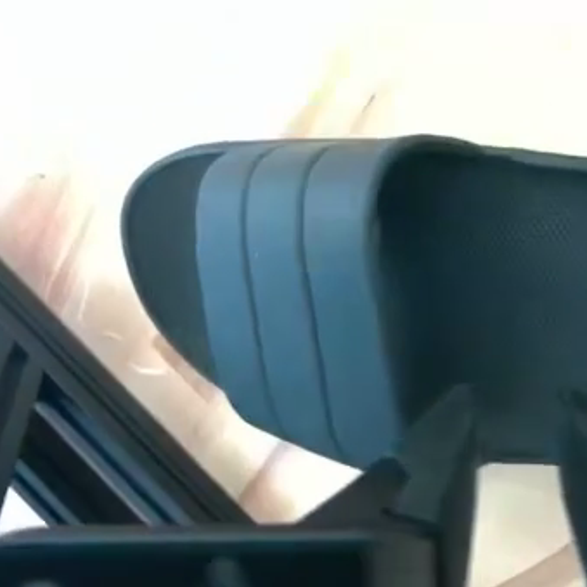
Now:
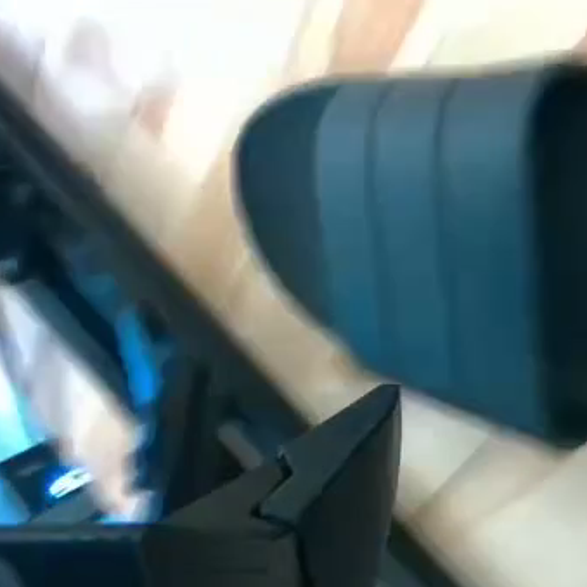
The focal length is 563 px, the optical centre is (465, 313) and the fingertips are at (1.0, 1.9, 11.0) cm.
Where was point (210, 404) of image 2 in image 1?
[23, 385]
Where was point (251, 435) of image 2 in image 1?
[68, 416]
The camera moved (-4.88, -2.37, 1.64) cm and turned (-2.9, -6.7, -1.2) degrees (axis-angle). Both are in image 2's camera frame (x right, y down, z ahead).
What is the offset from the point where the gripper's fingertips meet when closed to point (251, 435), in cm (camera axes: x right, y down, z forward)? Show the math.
In image 1: (68, 416)
Lens distortion: small
Corrected for the turn = (68, 416) rotated by (2.9, 6.7, 1.2) degrees = (160, 374)
Disparity in x = 160 - 251 = -91 px
Pixels from centre = 160 - 465 = -305 px
Depth = (focal length · move right - pixels from centre · move ahead) / disparity = (563 · (-4.88) - (-305) · 1.64) / (-91) = (-2747.44 - (-500.2)) / (-91) = -2247.24 / (-91) = 24.7 cm
Right of the camera = (x - centre x) · depth / focal length = (251 - 465) · 24.7 / 563 = -9.4 cm
Down from the camera = (y - centre y) · depth / focal length = (435 - 313) · 24.7 / 563 = 5.4 cm
Offset = (right, down, depth) - fingertips = (-9.4, 5.4, 24.7) - (1.0, 1.9, 11.0) = (-10.4, 3.5, 13.7) cm
Would closing now pinch that exact spot? no
